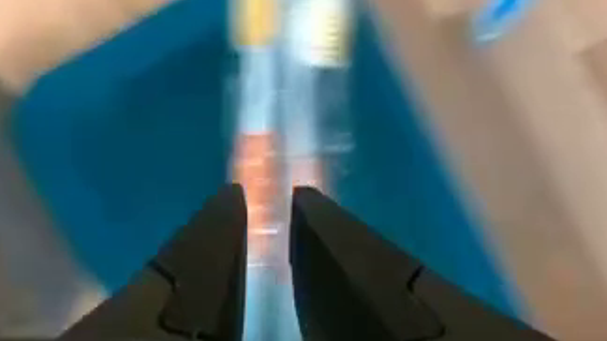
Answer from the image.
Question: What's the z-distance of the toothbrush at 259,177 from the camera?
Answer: 8.2 inches

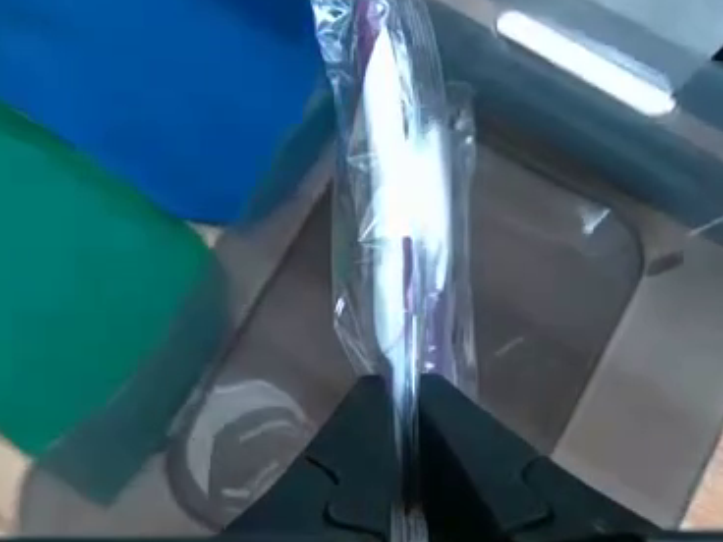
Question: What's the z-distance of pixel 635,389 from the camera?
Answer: 8.9 inches

